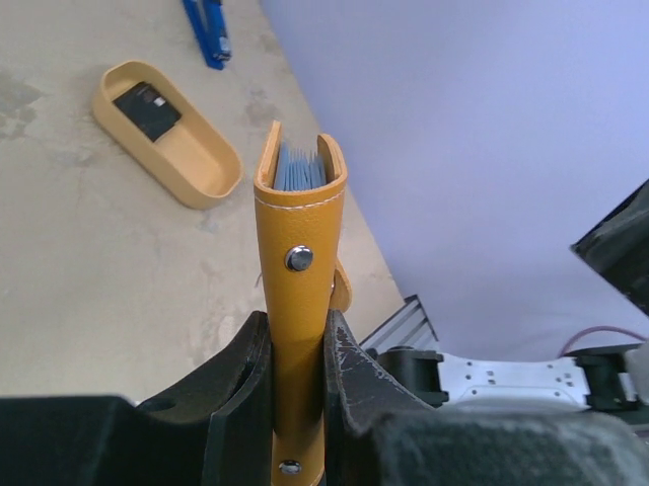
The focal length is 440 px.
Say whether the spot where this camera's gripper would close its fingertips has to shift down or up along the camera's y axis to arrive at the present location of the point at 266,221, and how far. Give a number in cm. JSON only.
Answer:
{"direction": "up", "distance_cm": 3.1}

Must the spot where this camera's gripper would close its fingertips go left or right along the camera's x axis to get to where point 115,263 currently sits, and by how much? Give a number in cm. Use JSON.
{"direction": "left", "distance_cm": 20.9}

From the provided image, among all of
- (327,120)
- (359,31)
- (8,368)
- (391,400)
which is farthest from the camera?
(327,120)

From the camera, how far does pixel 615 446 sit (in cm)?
3.0

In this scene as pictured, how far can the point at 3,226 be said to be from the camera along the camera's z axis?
387mm

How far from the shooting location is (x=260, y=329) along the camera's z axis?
0.383 ft

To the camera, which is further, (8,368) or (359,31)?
(359,31)

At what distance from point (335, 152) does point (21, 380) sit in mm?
374

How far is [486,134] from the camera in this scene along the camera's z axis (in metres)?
0.709

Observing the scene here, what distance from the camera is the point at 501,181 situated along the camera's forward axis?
71.3 centimetres

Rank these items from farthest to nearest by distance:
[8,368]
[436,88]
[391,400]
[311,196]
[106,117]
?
1. [436,88]
2. [106,117]
3. [8,368]
4. [311,196]
5. [391,400]

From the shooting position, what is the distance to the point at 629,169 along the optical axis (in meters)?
0.616

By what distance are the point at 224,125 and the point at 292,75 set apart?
258 millimetres

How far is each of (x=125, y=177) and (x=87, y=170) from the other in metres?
0.041

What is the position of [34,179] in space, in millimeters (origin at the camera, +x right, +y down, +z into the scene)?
(-282, -62, 422)

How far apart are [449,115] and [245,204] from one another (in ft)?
1.236

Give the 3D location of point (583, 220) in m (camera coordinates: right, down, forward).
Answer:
(0.396, -0.035, 0.662)

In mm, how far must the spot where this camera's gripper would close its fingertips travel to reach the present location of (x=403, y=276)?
715

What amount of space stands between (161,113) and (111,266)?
20.6 cm

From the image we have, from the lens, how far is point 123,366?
0.417 metres

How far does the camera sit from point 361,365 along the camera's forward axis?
3.69 inches

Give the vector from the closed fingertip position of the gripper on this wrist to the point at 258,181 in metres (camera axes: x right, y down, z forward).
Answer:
(-0.008, -0.040, -0.049)

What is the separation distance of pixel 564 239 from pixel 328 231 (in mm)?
690

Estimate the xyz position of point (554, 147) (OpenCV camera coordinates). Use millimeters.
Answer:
(350, -146, 661)

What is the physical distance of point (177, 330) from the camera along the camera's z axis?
473 millimetres

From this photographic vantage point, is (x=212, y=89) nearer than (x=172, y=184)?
No

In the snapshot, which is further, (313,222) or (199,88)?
(199,88)
